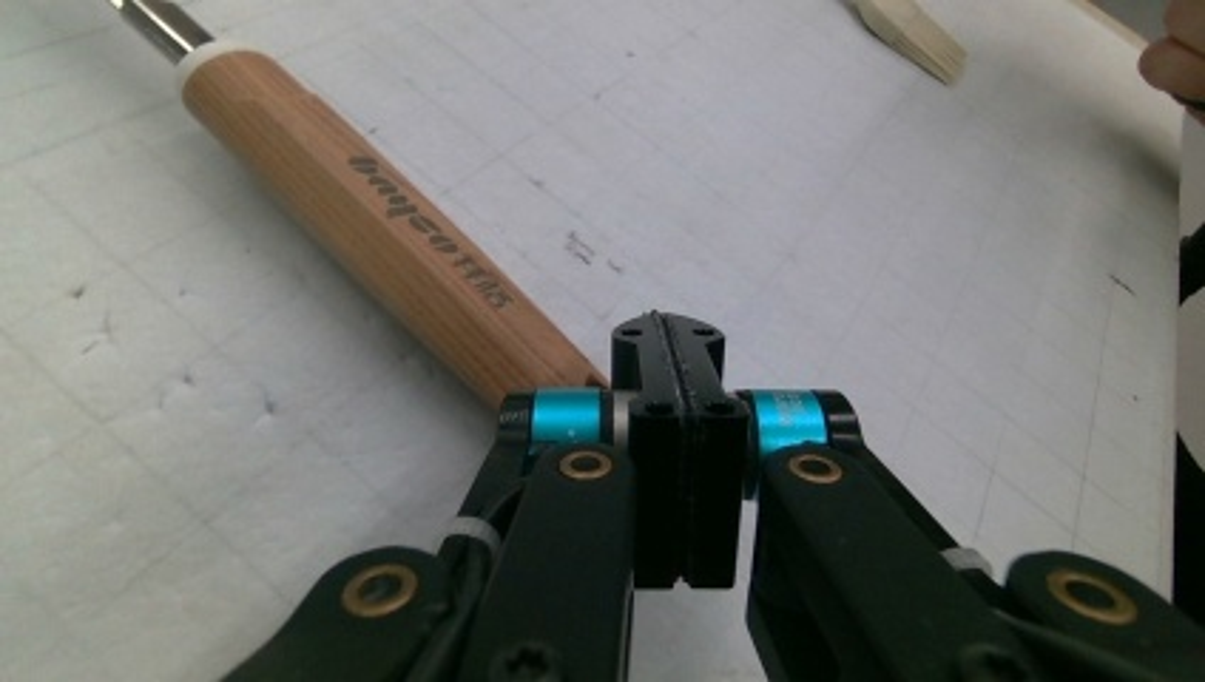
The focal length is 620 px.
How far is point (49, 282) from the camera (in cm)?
10.7
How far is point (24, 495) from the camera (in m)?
0.09
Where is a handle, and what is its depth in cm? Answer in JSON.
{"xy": [348, 194], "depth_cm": 11.2}
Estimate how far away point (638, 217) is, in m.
0.16
